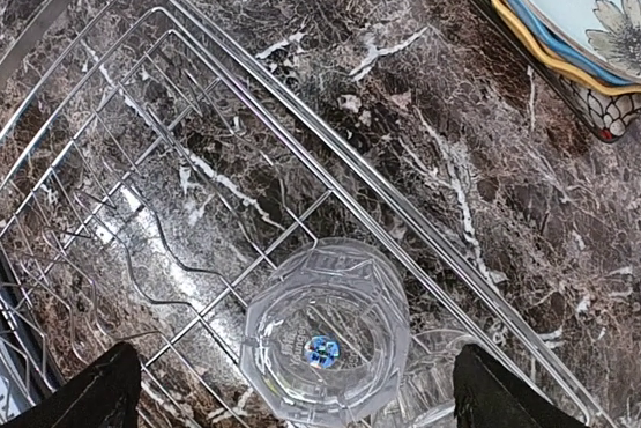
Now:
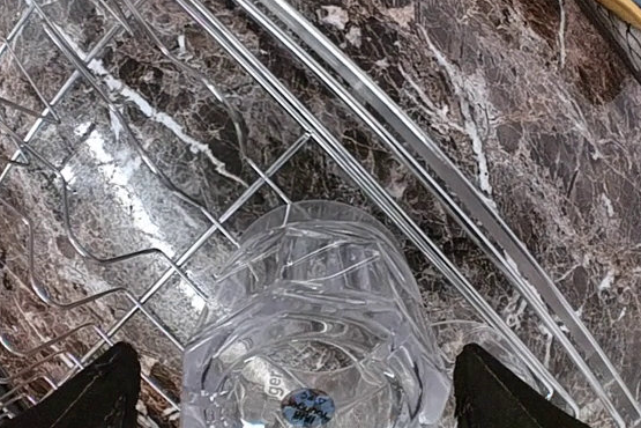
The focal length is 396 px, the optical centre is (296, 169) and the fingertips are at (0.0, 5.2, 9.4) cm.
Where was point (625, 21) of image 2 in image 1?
[586, 86]
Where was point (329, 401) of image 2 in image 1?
[335, 347]
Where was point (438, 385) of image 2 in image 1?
[403, 336]
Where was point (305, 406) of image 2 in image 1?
[319, 350]
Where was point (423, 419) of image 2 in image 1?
[393, 360]
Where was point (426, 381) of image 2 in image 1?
[396, 333]
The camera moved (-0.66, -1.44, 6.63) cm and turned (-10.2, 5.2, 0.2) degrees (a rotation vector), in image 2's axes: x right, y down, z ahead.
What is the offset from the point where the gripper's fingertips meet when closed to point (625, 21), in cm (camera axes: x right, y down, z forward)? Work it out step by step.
Same point in image 1: (586, 86)
Lens distortion: too large to triangulate
Depth by eye ≈ 16.8 cm
Right of the camera ≈ 19.7 cm
Down from the camera ≈ -8.8 cm
From the fingertips = (right, down, depth) - fingertips = (19.7, -8.8, 16.8) - (0.0, 5.2, 9.4) = (19.7, -14.0, 7.4) cm
Between the fingers? no
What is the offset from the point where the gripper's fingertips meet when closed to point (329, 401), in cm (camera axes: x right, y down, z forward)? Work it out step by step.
Same point in image 1: (335, 347)
Lens distortion: too large to triangulate
Depth by eye ≈ 8.3 cm
Right of the camera ≈ 0.8 cm
Down from the camera ≈ 5.5 cm
From the fingertips = (right, down, depth) - fingertips = (0.8, 5.5, 8.3) - (0.0, 5.2, 9.4) = (0.8, 0.3, -1.1) cm
Between the fingers? yes
